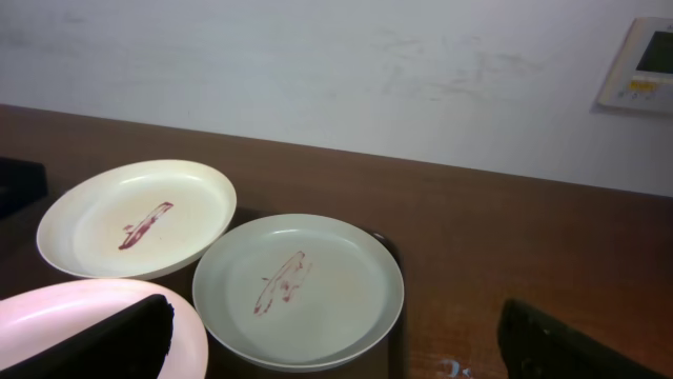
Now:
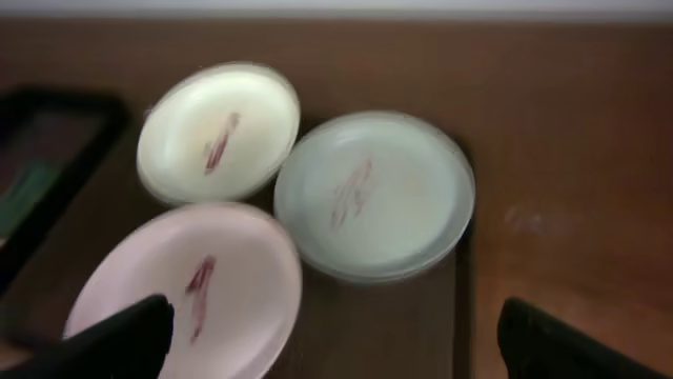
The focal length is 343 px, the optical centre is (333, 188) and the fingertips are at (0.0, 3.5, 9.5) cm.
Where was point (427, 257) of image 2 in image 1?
[358, 349]
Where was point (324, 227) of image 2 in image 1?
[246, 314]
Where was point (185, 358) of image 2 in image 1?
out of view
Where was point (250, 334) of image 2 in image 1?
out of view
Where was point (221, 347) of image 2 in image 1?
out of view
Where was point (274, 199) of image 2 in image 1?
[193, 282]
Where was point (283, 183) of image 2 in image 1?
[205, 268]
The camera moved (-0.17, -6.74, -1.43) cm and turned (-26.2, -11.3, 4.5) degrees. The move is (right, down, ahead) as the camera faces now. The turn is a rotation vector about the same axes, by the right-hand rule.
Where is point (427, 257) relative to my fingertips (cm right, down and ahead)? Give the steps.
In image 1: (358, 349)
Lens distortion: small
Corrected for the turn = (358, 349) rotated by (26.2, 11.3, -4.5) degrees = (429, 179)
Disparity in y = 179 − 257 = -78 px
Pixels from centre = 179 − 188 = -9 px
Depth = (focal length × move down − pixels from centre × move ahead) ÷ disparity = (343 × (-6.74) − (-9) × (-1.43)) ÷ (-78) = (-2311.82 − 12.87) ÷ (-78) = -2324.69 ÷ (-78) = 29.8 cm
Right of the camera = (x − centre x) × depth ÷ focal length = (427 − 333) × 29.8 ÷ 343 = 8.2 cm
Down from the camera = (y − centre y) × depth ÷ focal length = (257 − 188) × 29.8 ÷ 343 = 6.0 cm
Offset = (right, down, depth) − fingertips = (8.2, 6.0, 29.8) − (0.0, 3.5, 9.5) = (8.2, 2.5, 20.3) cm
Between the fingers? no
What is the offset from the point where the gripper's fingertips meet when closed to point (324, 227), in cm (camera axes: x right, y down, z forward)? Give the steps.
In image 1: (246, 314)
Lens distortion: small
Corrected for the turn = (246, 314) rotated by (26.2, 11.3, -4.5) degrees = (323, 154)
Disparity in y = 154 − 227 = -73 px
Pixels from centre = 154 − 188 = -34 px
Depth = (focal length × move down − pixels from centre × move ahead) ÷ disparity = (343 × (-6.74) − (-34) × (-1.43)) ÷ (-73) = (-2311.82 − 48.62) ÷ (-73) = -2360.44 ÷ (-73) = 32.3 cm
Right of the camera = (x − centre x) × depth ÷ focal length = (324 − 333) × 32.3 ÷ 343 = -0.8 cm
Down from the camera = (y − centre y) × depth ÷ focal length = (227 − 188) × 32.3 ÷ 343 = 3.7 cm
Offset = (right, down, depth) − fingertips = (-0.8, 3.7, 32.3) − (0.0, 3.5, 9.5) = (-0.8, 0.2, 22.8) cm
Between the fingers? no
